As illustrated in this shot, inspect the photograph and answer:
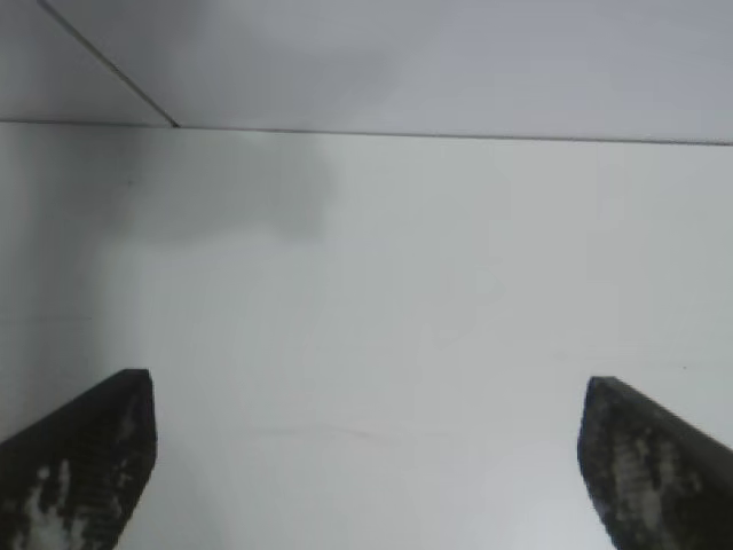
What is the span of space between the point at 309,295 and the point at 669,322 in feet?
0.723

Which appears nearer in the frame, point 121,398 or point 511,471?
point 121,398

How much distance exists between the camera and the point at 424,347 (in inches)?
14.15

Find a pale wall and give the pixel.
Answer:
(458, 59)

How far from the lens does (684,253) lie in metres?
0.365

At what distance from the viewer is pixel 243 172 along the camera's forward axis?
370mm

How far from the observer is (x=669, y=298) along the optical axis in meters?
0.363

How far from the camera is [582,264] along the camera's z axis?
1.196 feet

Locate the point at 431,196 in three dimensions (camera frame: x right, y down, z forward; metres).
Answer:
(0.038, -0.041, 0.368)

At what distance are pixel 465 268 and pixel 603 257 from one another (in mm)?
85

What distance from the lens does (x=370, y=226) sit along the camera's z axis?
36.7cm

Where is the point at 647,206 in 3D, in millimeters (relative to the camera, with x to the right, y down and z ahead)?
(172, -34, 367)

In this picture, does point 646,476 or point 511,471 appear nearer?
point 646,476

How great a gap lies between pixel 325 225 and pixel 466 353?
0.118 metres

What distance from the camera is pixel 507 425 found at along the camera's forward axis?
35.6 centimetres

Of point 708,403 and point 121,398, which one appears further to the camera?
point 708,403

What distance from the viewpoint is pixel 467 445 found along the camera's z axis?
355 millimetres

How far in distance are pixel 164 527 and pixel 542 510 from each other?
0.736 ft
